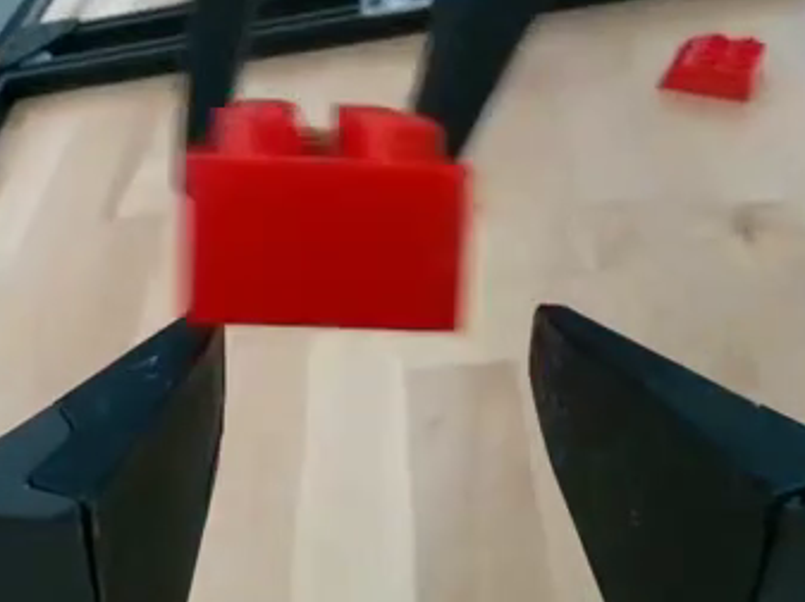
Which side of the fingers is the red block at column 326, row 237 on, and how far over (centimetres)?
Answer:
Left by 0.8 cm.
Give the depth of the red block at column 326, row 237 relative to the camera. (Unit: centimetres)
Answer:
9.7 cm.
